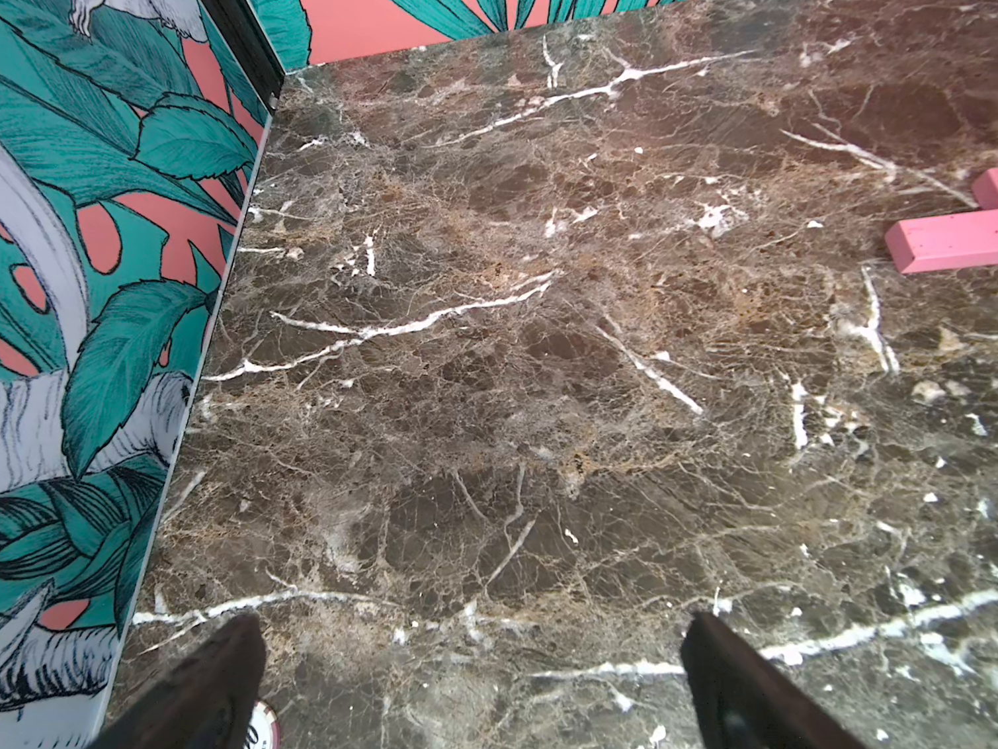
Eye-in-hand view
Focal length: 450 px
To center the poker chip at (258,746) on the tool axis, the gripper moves 0.12 m left and 0.19 m down.
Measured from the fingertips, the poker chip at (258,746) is 0.24 m away.
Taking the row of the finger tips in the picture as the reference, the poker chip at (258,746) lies below it.
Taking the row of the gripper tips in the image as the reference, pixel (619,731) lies below it.
